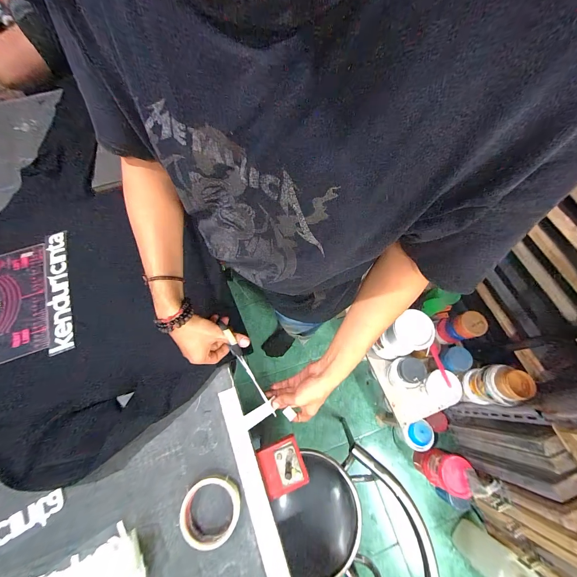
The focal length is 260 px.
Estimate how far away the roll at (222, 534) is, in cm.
42.0
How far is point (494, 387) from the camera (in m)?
0.870
